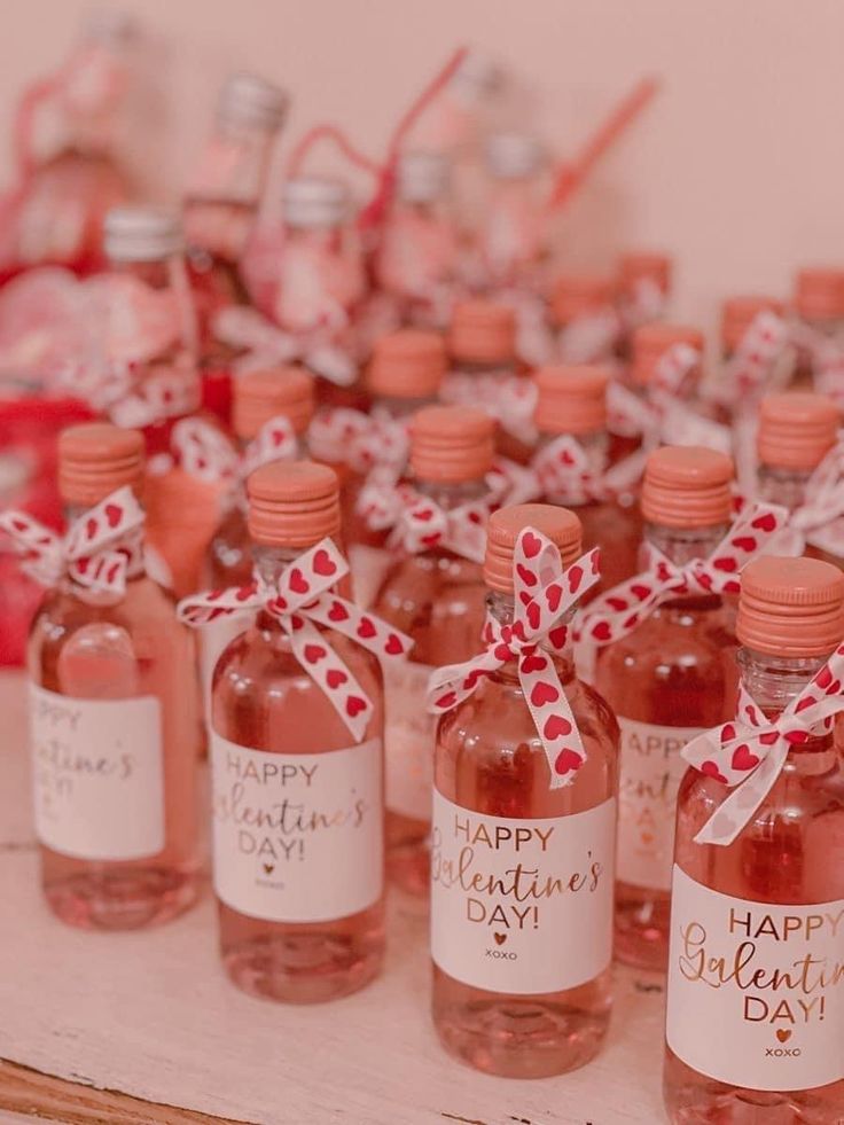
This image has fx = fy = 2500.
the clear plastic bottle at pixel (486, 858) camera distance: 492 millimetres.
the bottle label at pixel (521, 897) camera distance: 493 millimetres.
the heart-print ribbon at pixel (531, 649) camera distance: 482 millimetres.
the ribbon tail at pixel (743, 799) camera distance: 462 millimetres.
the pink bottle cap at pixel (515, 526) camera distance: 478 millimetres.
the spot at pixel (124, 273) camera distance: 618 millimetres.
